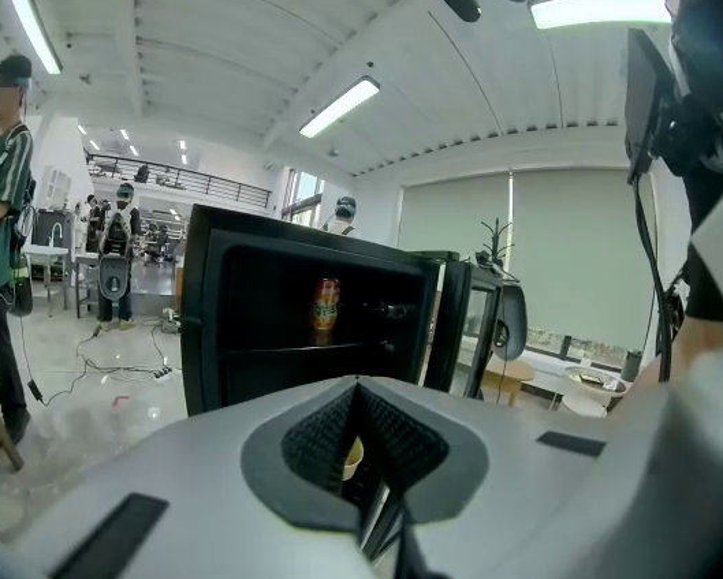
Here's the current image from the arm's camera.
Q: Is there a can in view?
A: yes
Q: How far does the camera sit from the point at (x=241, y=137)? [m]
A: 2.30 metres
